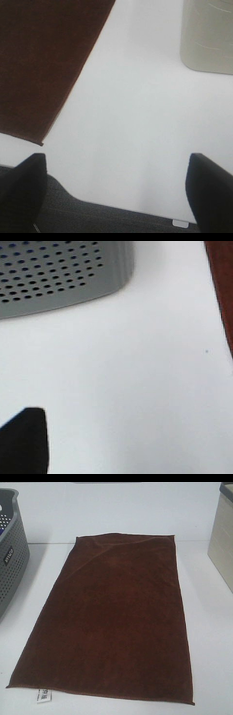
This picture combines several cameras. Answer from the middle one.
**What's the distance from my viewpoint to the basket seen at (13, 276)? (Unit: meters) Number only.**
0.34

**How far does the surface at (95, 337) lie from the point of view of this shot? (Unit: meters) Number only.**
0.39

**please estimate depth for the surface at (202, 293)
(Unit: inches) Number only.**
16

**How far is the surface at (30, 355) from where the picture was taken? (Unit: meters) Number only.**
0.39

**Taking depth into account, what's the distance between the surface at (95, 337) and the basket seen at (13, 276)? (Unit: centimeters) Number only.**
10

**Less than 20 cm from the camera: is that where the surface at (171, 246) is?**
nope

